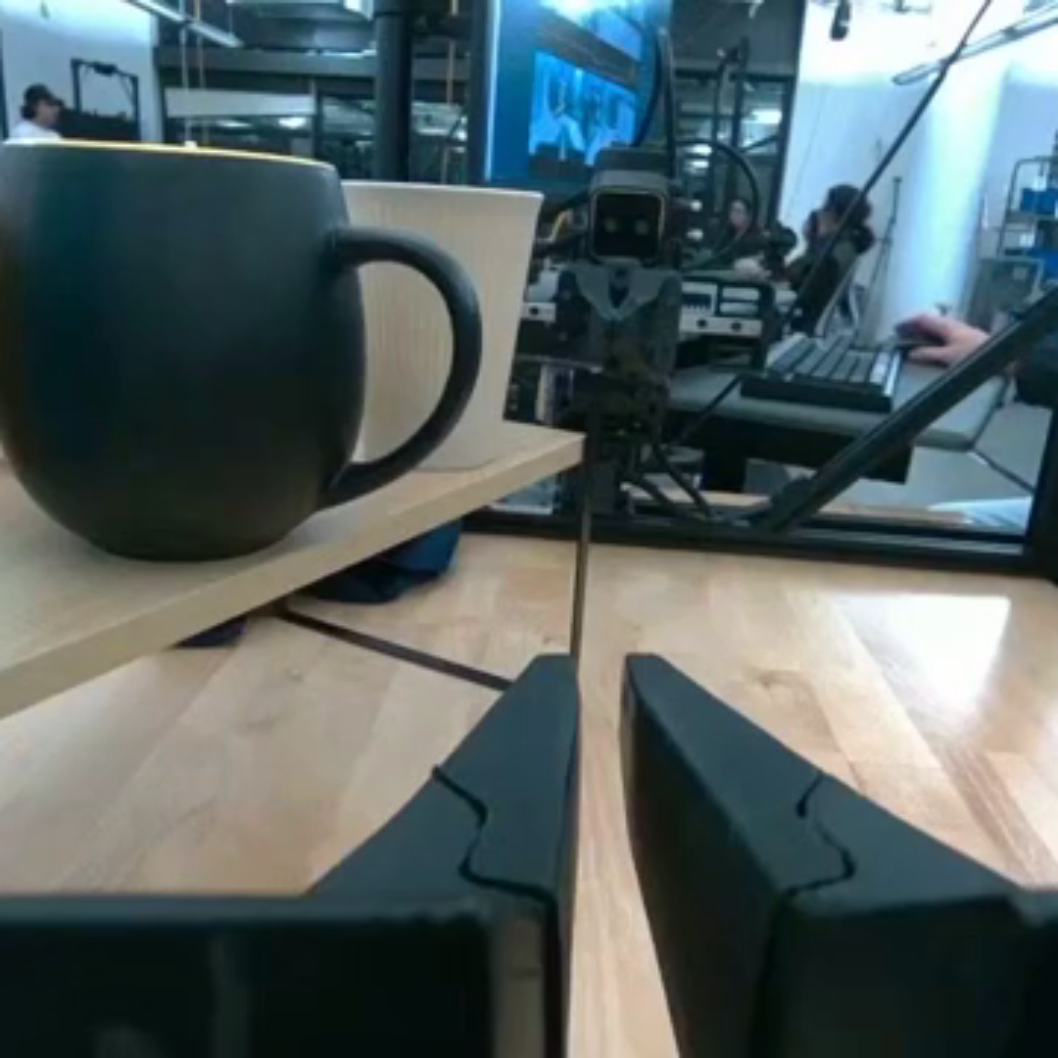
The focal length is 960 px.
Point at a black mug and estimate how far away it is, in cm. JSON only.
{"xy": [174, 254], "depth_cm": 22.4}
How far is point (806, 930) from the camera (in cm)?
5.7
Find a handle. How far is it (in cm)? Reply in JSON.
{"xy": [365, 245], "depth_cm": 25.4}
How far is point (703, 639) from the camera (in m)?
0.61
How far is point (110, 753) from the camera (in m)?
0.45
